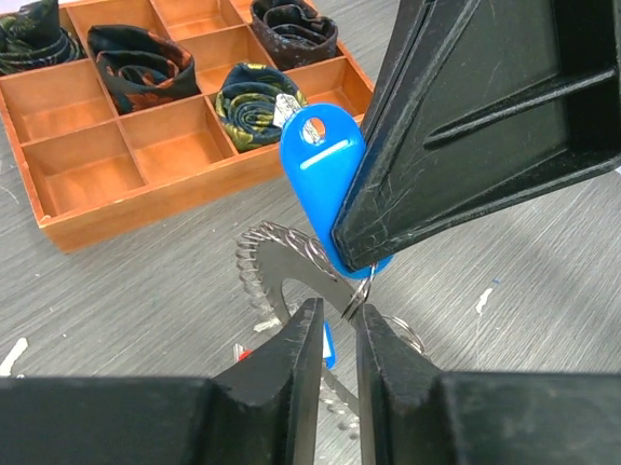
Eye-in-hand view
Which side should I shove the orange compartment tray at [104, 173] from, right or left, so it slides out of the frame across the more distant side edge? -> left
For the part of the orange compartment tray at [104, 173] to be kept by the crop, which half of the frame should be trimmed off, left or right? -> right
